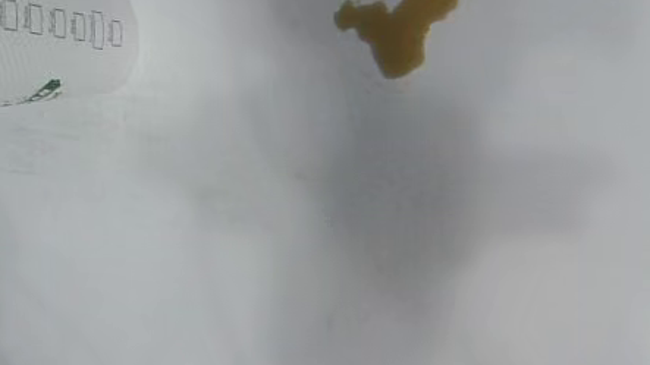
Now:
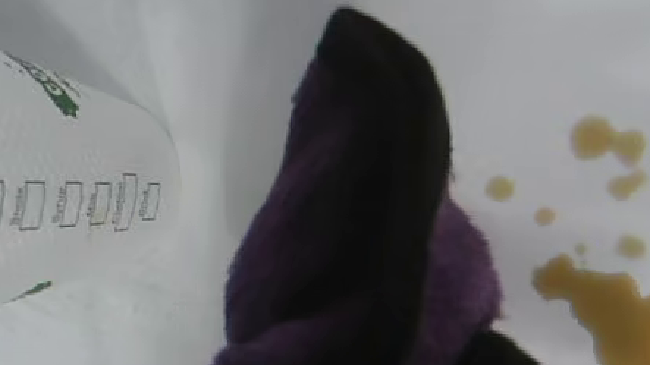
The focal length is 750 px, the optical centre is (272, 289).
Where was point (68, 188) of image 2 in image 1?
[55, 12]
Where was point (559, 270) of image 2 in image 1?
[347, 10]
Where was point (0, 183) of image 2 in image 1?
[14, 2]
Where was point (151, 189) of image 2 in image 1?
[114, 25]
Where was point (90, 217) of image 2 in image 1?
[74, 34]
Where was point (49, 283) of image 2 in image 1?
[58, 82]
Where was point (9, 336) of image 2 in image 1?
[54, 162]
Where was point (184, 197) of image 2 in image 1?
[140, 34]
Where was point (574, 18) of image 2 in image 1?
out of view
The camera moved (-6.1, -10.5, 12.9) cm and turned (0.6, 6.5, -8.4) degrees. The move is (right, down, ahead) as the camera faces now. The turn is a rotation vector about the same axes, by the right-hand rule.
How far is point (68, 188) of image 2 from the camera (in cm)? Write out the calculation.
Match in image 1: (55, 12)
Lens distortion: small
With the camera's turn undone = (55, 12) rotated by (-0.6, -6.5, 8.4) degrees = (5, -25)
Shift in y = -25 − 188 = -213 px
Pixels from centre = -25 − 289 = -314 px
Depth = (focal length × move down − pixels from centre × move ahead) ÷ shift = (750 × (-10.5) − (-314) × 12.9) ÷ (-213) = (-7875 − (-4050.6)) ÷ (-213) = -3824.4 ÷ (-213) = 18.0 cm
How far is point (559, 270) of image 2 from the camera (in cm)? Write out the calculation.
Match in image 1: (347, 10)
Lens distortion: small
With the camera's turn undone = (347, 10) rotated by (-0.6, -6.5, 8.4) degrees = (301, 29)
Shift in x = 301 − 559 = -258 px
Pixels from centre = 301 − 272 = 29 px
Depth = (focal length × move right − pixels from centre × move ahead) ÷ shift = (750 × (-6.1) − 29 × 12.9) ÷ (-258) = (-4575 − 374.1) ÷ (-258) = -4949.1 ÷ (-258) = 19.2 cm
